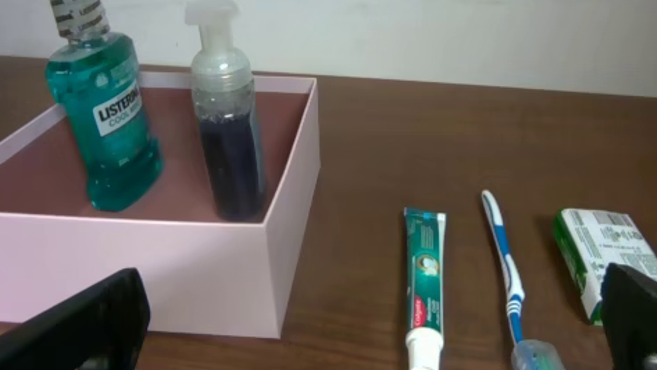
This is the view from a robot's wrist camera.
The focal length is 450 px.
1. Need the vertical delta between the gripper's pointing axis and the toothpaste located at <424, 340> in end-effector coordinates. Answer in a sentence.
Aligning the fingers with the toothpaste located at <424, 340>, as seen in the wrist camera, takes a vertical move of 5.7 inches down.
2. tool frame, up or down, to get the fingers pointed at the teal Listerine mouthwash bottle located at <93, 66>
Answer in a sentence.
In the end effector's frame, pointing straight at the teal Listerine mouthwash bottle located at <93, 66> requires the gripper to move down.
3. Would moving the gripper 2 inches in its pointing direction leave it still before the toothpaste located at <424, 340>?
Yes.
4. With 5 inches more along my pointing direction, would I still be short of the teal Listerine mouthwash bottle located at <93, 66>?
Yes.
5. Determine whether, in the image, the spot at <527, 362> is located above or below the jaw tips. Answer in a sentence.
In the image, the spot at <527, 362> is below the jaw tips.
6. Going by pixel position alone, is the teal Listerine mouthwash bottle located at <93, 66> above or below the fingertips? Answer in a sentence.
In the camera image, the teal Listerine mouthwash bottle located at <93, 66> is above the fingertips.
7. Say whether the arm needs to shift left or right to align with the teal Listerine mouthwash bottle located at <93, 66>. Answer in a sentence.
Relative to the end effector, the teal Listerine mouthwash bottle located at <93, 66> falls on the left.
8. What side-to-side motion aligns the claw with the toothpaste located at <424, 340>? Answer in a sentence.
In the left-right direction, the toothpaste located at <424, 340> is displaced from the claw by 1.4 inches right.
